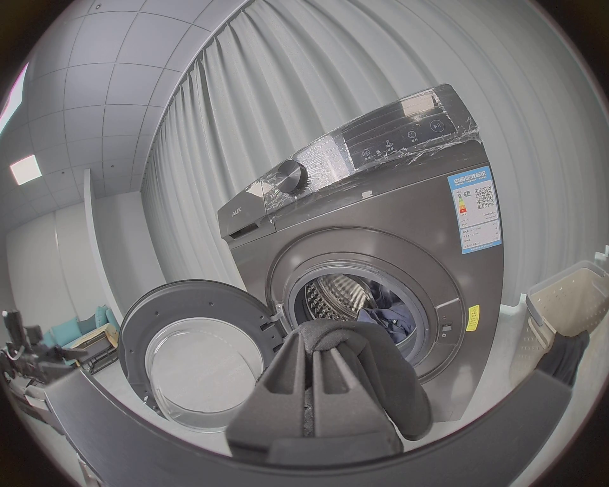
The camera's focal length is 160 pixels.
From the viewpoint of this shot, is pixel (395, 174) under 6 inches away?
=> no
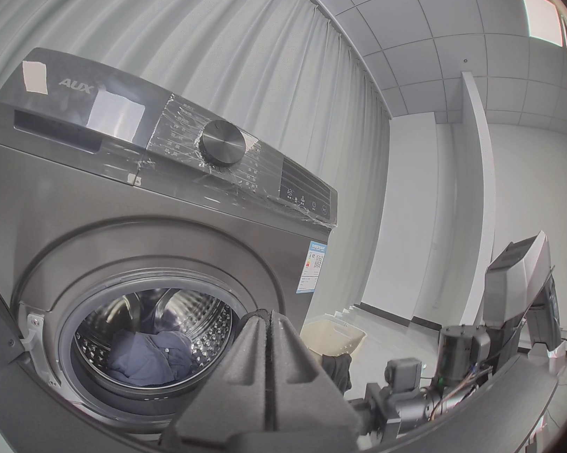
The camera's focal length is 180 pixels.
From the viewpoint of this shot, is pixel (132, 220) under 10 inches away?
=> yes
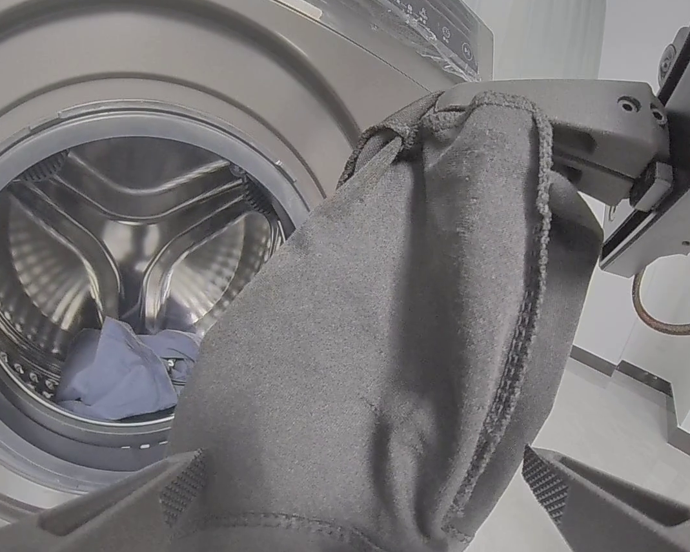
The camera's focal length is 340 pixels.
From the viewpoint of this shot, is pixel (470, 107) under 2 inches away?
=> no
